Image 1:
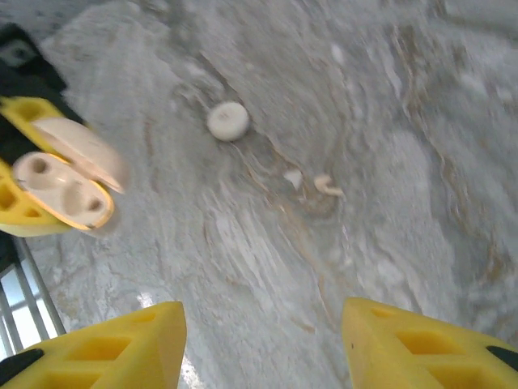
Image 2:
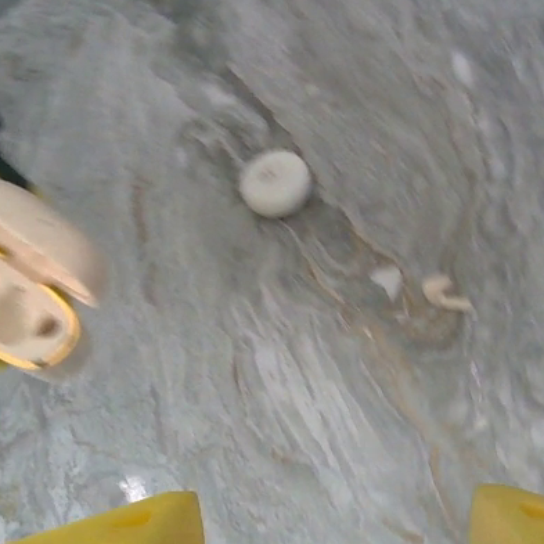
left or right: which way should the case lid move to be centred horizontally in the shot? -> right
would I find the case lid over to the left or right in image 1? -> left
